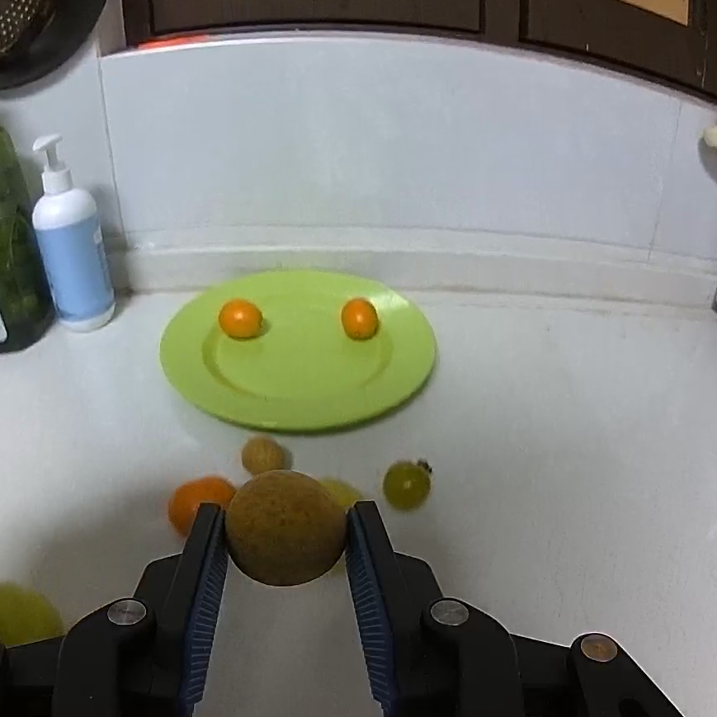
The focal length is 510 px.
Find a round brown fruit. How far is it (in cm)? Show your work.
Location: (285, 526)
Edge pixels: (225, 528), (346, 528)
Span in the image = 346 − 225 = 121 px
Actual span ≈ 2.6 cm
Depth = focal length × actual span / span in the image = 510 × 2.6 / 121 = 11.0 cm
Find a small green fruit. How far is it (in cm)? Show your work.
Location: (408, 483)
Edge pixels: (406, 459), (406, 511)
Span in the image = 511 − 459 = 52 px
Actual span ≈ 3.1 cm
Depth = focal length × actual span / span in the image = 510 × 3.1 / 52 = 30.4 cm
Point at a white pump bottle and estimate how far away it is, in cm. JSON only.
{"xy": [73, 258], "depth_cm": 41.1}
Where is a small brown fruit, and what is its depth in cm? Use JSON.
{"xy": [261, 454], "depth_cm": 30.4}
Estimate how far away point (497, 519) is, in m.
0.28
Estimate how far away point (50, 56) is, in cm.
35.9
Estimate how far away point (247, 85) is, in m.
0.40
